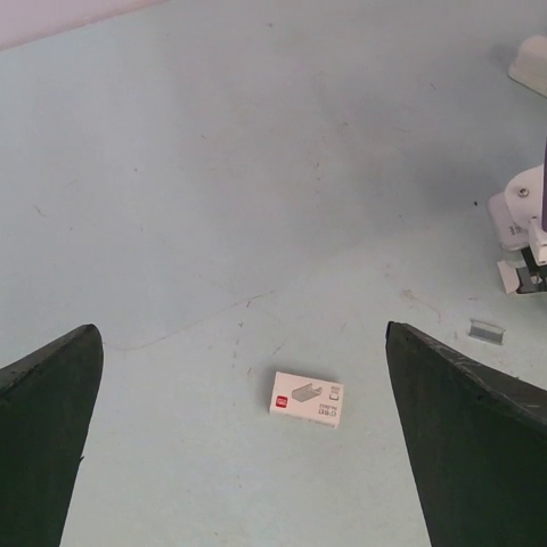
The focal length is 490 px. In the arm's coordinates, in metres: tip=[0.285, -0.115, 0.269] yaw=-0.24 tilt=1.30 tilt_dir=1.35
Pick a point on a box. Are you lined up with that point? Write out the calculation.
Box: at (308, 399)
Going straight down, the gripper lands at: (268, 431)
Offset right in the image ~ 0.031 m
Offset up in the image ~ 0.021 m
Image right, in the arm's axes = (cos(yaw), sin(yaw)) = (cos(-0.24), sin(-0.24)) = (0.971, -0.238)
Image up, in the arm's axes = (-sin(yaw), cos(yaw)) = (0.238, 0.971)
Move = offset right * image right + offset up * image up = 0.031 * (0.971, -0.238) + 0.021 * (0.238, 0.971) = (0.035, 0.013) m
Target = tip + move = (0.285, -0.115) + (0.035, 0.013) = (0.320, -0.102) m
Length of the move = sqrt(0.035**2 + 0.013**2) = 0.037 m
Lined up (within 0.02 m)? 0.037 >= 0.02, so no
